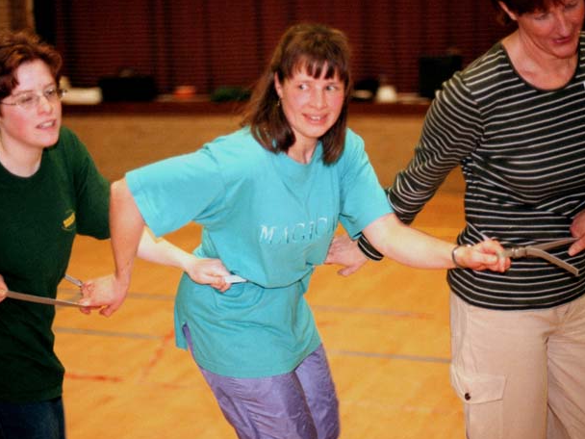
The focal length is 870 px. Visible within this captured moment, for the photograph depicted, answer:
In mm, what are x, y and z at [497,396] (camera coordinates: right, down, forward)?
(553, 475, 2356)

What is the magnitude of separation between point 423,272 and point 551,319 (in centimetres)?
394

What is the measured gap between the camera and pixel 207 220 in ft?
7.36

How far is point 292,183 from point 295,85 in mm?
251

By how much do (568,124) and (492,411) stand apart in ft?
2.59

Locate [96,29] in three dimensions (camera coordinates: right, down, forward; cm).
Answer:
(-232, -225, 1030)

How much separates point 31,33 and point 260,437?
1308mm

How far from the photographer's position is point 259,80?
2341 millimetres

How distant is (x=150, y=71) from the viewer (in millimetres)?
10306

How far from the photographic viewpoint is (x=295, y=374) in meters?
2.41

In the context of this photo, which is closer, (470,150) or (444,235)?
(470,150)

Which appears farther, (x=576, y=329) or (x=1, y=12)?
(x=1, y=12)

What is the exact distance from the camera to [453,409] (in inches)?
154

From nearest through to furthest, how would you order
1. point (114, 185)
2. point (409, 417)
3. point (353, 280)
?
1. point (114, 185)
2. point (409, 417)
3. point (353, 280)

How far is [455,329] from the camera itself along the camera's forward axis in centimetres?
252

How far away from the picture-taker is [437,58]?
892 cm

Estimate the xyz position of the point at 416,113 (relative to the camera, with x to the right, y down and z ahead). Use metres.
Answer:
(1.28, -1.10, 9.08)

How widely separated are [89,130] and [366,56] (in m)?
3.27

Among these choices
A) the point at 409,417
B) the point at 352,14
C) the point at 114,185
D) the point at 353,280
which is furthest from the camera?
the point at 352,14

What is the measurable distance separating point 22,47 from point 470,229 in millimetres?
1328

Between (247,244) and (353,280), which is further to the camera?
(353,280)

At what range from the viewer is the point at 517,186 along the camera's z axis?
227 cm

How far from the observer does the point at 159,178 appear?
2123 mm
